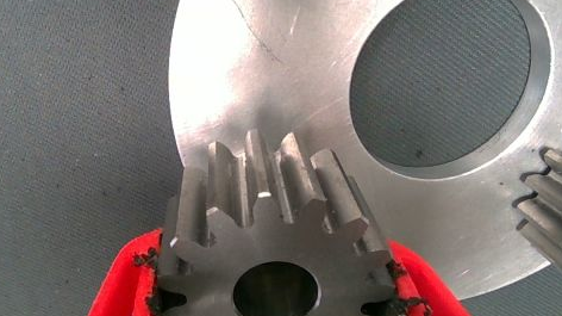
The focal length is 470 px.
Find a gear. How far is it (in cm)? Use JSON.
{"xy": [276, 255], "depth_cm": 7.7}
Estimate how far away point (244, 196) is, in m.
0.08
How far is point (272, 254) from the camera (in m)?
0.08
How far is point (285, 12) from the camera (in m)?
0.11
